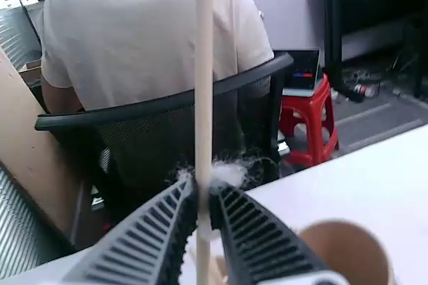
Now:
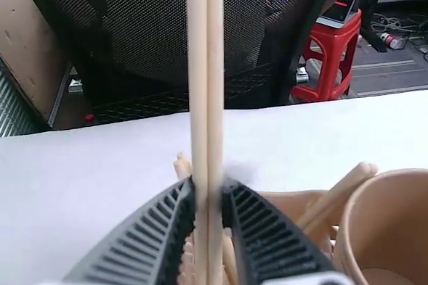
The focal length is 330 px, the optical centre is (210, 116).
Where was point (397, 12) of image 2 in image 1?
[364, 63]
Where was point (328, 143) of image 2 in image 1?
[302, 201]
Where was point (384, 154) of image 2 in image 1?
[344, 200]
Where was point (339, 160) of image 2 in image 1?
[312, 212]
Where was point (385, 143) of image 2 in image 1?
[343, 190]
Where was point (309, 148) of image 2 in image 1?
[288, 208]
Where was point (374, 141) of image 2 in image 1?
[335, 191]
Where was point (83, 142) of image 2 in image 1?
hidden
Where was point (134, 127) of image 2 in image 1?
hidden
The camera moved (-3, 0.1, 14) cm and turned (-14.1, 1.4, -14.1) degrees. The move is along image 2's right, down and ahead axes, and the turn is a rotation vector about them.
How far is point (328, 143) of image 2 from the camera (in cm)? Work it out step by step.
Match in image 1: (302, 201)
Lens distortion: small
Without the rotation = (302, 201) rotated by (14.1, -1.4, 14.1) degrees = (277, 136)
Disparity in x = 277 - 328 = -51 px
Pixels from centre = 277 - 210 = 67 px
Depth = (focal length · move right - pixels from centre · move ahead) / disparity = (330 · (-3) - 67 · 14) / (-51) = (-990 - 938) / (-51) = -1928 / (-51) = 37.8 cm
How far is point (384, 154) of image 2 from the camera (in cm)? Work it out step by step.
Match in image 1: (344, 200)
Lens distortion: small
Without the rotation = (344, 200) rotated by (14.1, -1.4, 14.1) degrees = (316, 145)
Disparity in x = 316 - 384 = -68 px
Pixels from centre = 316 - 210 = 106 px
Depth = (focal length · move right - pixels from centre · move ahead) / disparity = (330 · (-3) - 106 · 14) / (-68) = (-990 - 1484) / (-68) = -2474 / (-68) = 36.4 cm
